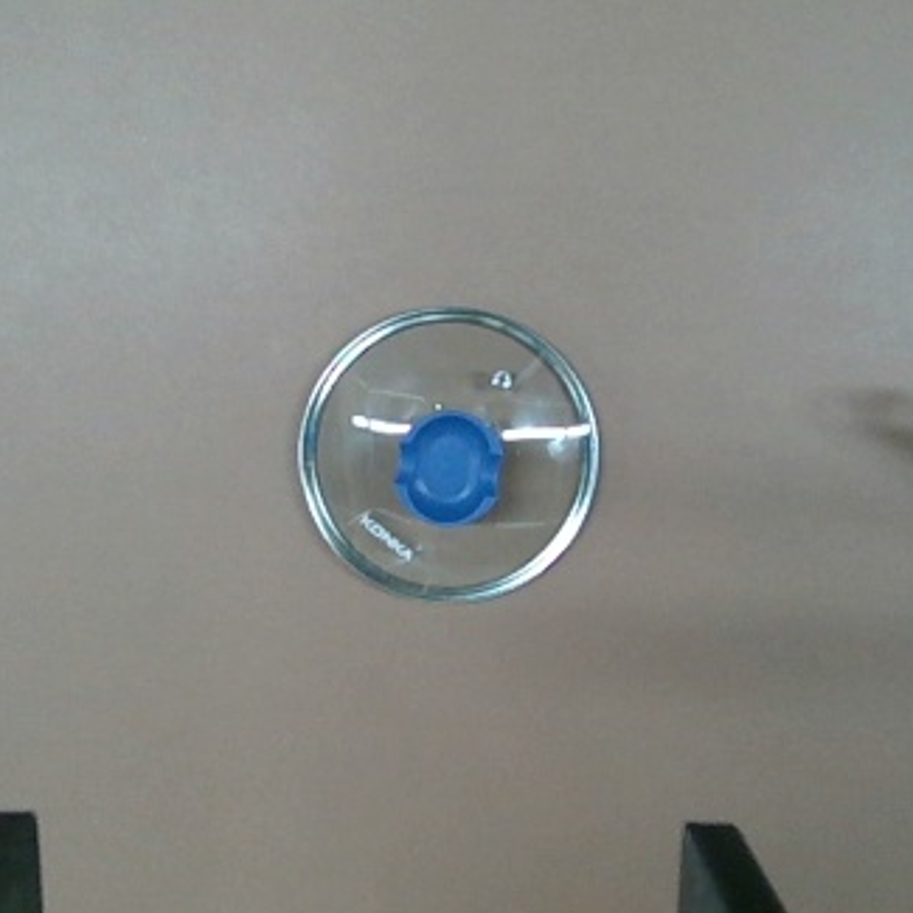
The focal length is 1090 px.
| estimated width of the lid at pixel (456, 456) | 0.17 metres |
